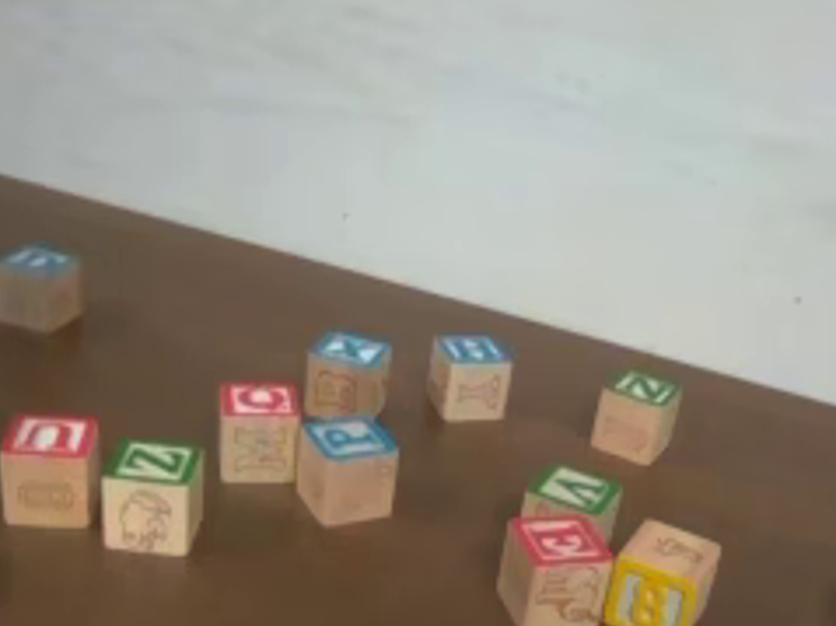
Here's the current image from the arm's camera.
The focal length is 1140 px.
Query: The yellow-faced cube at pixel <669, 564> is how far from the blue-lettered cube at pixel <348, 459> (m)?
Result: 0.128
Query: How wide should I open the fingers to get around the blue-lettered cube at pixel <348, 459> (m)?
Result: 0.037
Query: Tell me the distance from the viewpoint to the yellow-faced cube at pixel <669, 564>. Use m.
Result: 0.400
